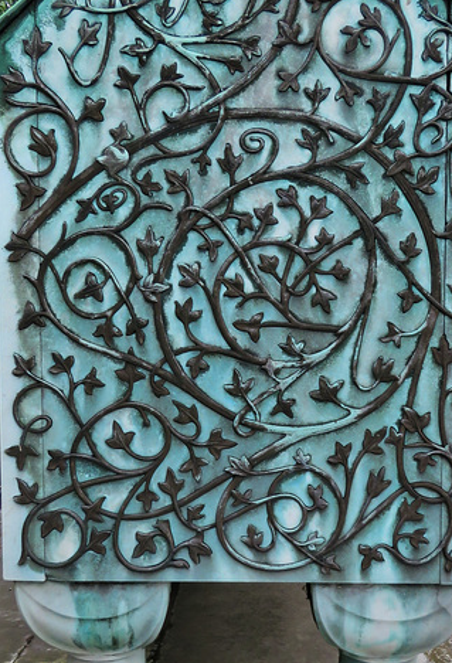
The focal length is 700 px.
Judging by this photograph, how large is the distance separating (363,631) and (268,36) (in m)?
1.58

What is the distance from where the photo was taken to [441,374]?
181cm

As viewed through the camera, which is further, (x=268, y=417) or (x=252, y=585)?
(x=252, y=585)

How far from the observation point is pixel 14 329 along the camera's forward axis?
1.84 meters

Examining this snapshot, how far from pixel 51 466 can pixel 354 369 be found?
2.76 ft

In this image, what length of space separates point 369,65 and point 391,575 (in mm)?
1335

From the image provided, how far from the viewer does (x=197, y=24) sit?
1.81 metres

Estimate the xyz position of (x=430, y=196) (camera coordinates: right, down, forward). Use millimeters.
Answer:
(525, -347, 1798)

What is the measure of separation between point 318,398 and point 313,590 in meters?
0.53

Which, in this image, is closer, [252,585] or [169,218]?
[169,218]

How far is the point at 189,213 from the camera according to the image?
181cm

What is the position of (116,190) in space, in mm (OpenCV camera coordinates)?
(-281, -362, 1817)

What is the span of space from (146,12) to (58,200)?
0.53 meters

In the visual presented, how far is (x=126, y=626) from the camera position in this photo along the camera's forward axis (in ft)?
6.17

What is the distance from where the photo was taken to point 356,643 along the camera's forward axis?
187cm

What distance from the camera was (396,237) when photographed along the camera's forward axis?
181 cm

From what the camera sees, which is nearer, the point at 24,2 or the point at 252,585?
the point at 24,2

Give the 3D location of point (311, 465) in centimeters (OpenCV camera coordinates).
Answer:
(22, 35, 183)

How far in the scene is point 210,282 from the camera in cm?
182

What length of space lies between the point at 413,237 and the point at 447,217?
11 centimetres

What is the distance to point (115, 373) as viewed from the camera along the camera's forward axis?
1832 mm
